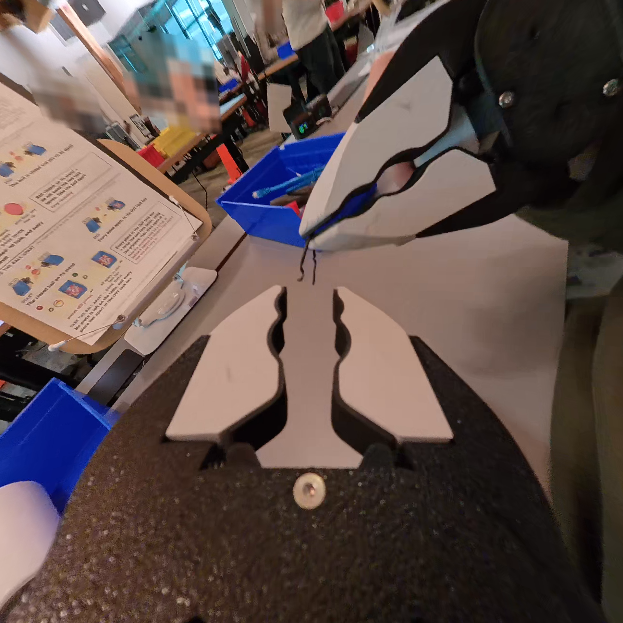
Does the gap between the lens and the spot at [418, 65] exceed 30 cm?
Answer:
no
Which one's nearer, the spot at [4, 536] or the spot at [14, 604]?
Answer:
the spot at [14, 604]
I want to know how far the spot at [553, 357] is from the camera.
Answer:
23 cm
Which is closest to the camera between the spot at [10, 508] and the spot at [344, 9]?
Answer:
the spot at [10, 508]
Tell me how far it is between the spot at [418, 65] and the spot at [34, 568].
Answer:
49 cm
